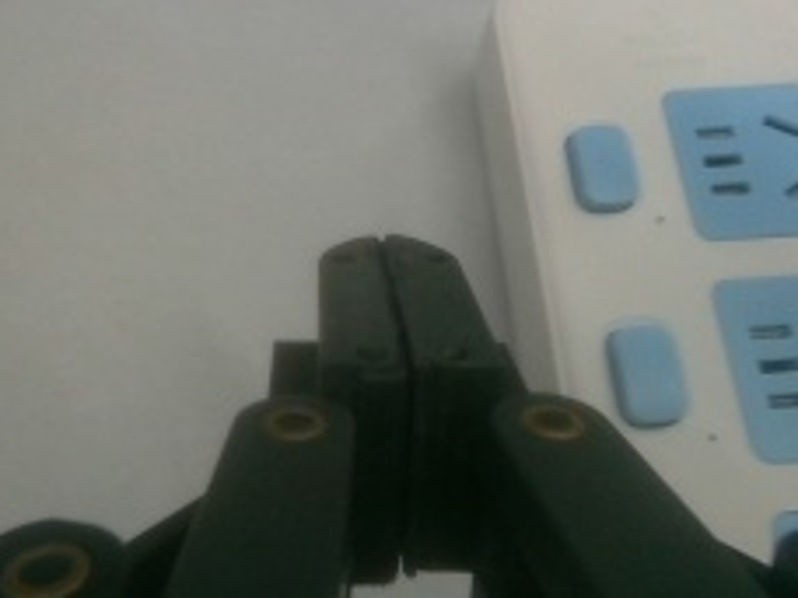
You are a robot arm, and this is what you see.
What's the depth of the blue switch button at pixel 600,155 in this frame? Answer in millimetres. Roughly is fine. Write numbers in words. One hundred fifty millimetres
From end to end, how long is the blue switch button at pixel 600,155? Answer in millimetres. Roughly is fine. Write numbers in words. Seventeen millimetres
Determine the distance from the power strip at pixel 715,309 to the blue switch button at pixel 600,155. Answer in millimetres. Roughly is fine. Write numbers in words. Thirty-six millimetres
Find the distance between the power strip and the camera. Answer in millimetres. Roughly is fine. Write numbers in words. One hundred forty-one millimetres
Could you tell me whether the blue switch button at pixel 600,155 would fit into a gap 27 millimetres wide? Yes
